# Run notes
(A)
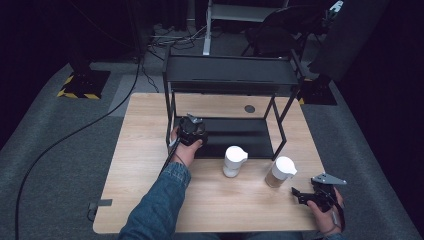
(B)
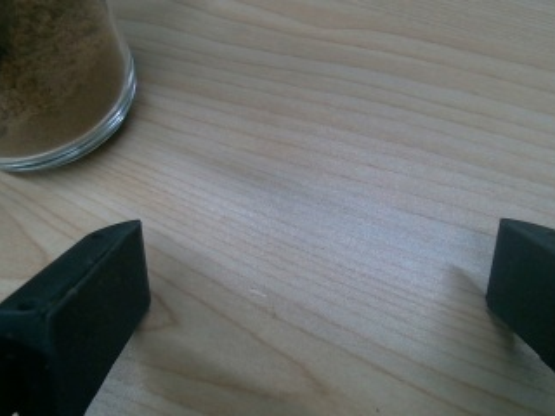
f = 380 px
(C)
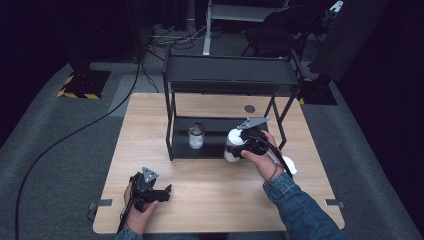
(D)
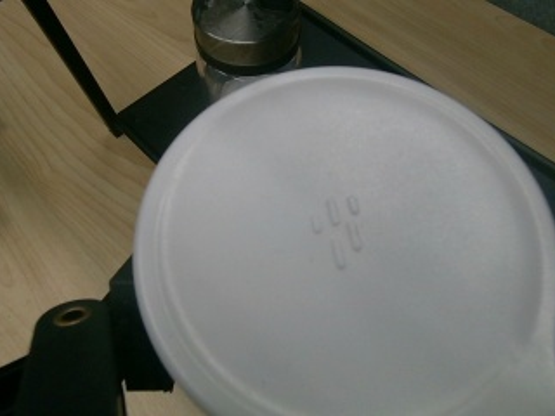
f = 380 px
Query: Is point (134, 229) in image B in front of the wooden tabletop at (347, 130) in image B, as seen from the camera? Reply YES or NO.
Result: YES
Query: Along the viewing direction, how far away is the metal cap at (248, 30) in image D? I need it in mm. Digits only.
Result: 178
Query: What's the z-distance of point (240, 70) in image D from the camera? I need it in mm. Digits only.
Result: 188
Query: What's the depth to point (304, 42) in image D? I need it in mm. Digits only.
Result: 328
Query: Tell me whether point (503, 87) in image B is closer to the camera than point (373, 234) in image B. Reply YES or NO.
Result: NO
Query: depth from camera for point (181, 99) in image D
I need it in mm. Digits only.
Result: 297
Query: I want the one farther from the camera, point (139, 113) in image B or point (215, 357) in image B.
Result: point (139, 113) in image B
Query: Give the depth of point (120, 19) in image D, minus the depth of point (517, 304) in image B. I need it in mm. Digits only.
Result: 282
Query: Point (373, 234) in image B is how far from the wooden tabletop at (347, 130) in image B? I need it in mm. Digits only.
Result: 37
